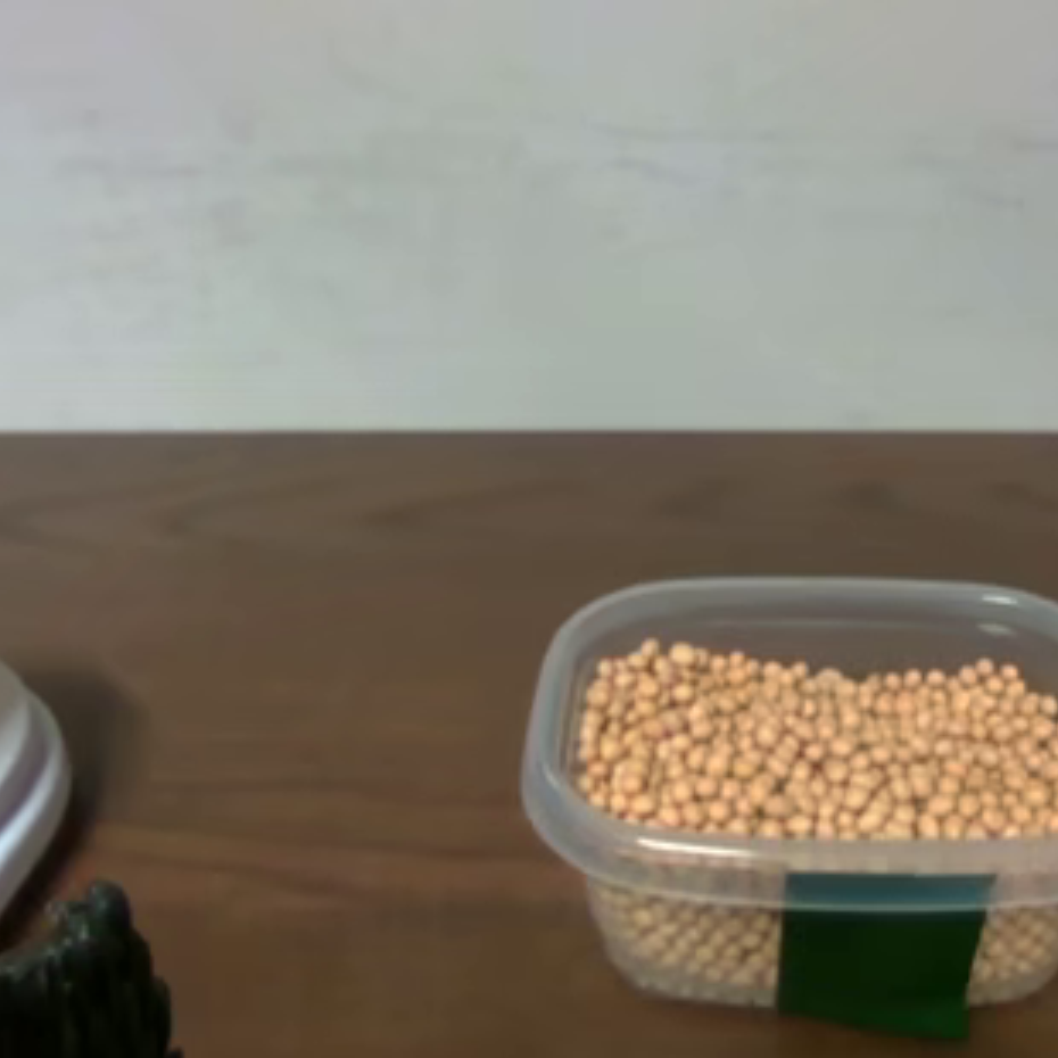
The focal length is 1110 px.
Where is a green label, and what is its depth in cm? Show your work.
Pixel: (875, 960)
Edges: (781, 941), (972, 959)
Size in pixels = √((972 - 781)² + (959 - 941)²) = 192 px
True size ≈ 4.5 cm
Depth = focal length × true size / size in pixels = 1110 × 4.5 / 192 = 26.0 cm
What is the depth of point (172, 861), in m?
0.34
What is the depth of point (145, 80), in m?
0.52
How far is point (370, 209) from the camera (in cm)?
55.3
